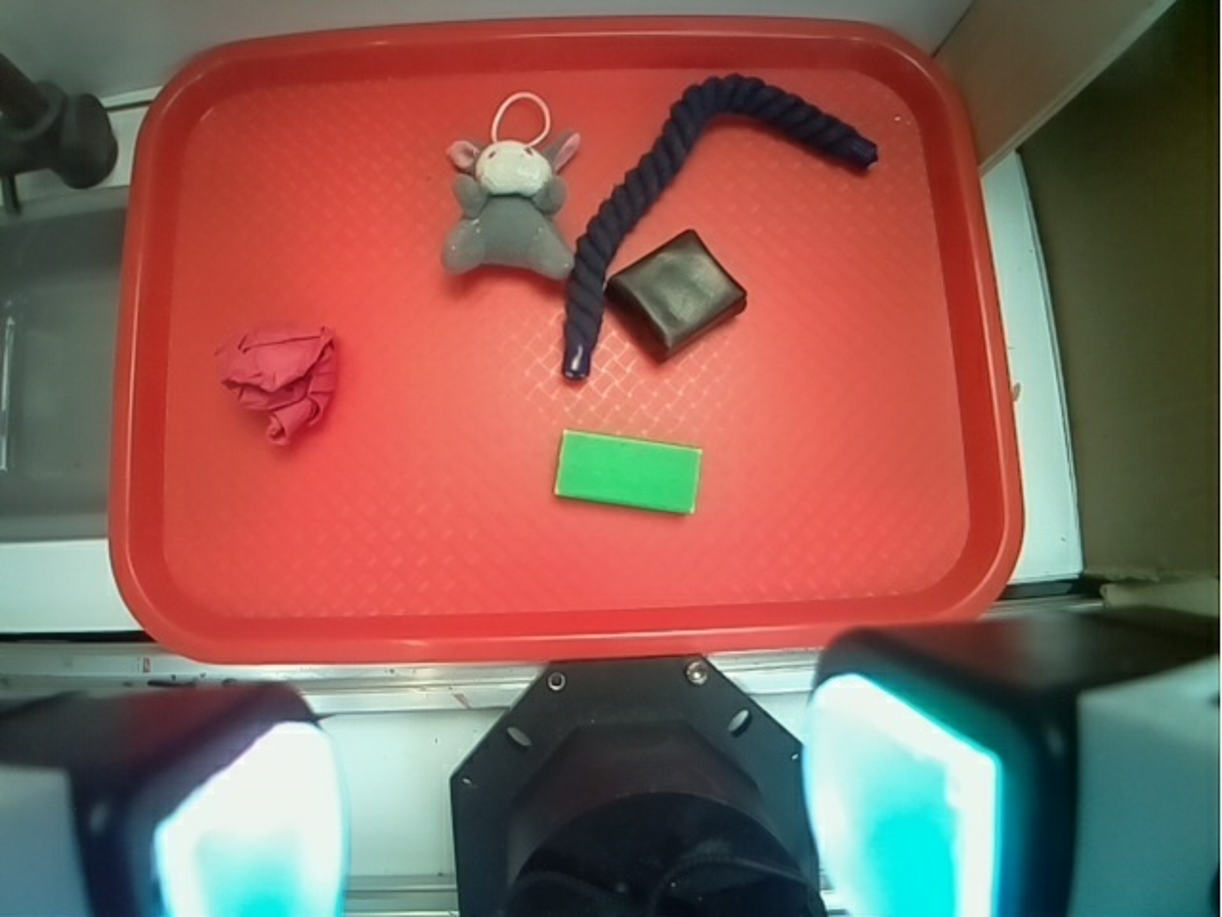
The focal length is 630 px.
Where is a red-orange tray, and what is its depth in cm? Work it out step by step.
Pixel: (841, 514)
Opposite edges: (119, 358), (999, 322)
Apparent size = √((999 - 119)² + (358 - 322)²) = 881 px
Physical size ≈ 44.8 cm
Depth = focal length × physical size / apparent size = 630 × 44.8 / 881 = 32.0 cm
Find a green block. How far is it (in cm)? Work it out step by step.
Pixel: (627, 474)
Opposite edges: (557, 463), (699, 482)
Apparent size = √((699 - 557)² + (482 - 463)²) = 143 px
Physical size ≈ 6.9 cm
Depth = focal length × physical size / apparent size = 630 × 6.9 / 143 = 30.4 cm
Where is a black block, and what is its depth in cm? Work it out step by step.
Pixel: (674, 293)
Opposite edges: (640, 317), (718, 265)
Apparent size = √((718 - 640)² + (317 - 265)²) = 94 px
Physical size ≈ 4.7 cm
Depth = focal length × physical size / apparent size = 630 × 4.7 / 94 = 31.5 cm
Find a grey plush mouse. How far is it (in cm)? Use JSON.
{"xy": [510, 203], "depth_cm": 29.8}
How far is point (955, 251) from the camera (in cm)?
33.3
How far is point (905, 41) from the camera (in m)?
0.338
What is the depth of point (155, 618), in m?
0.282
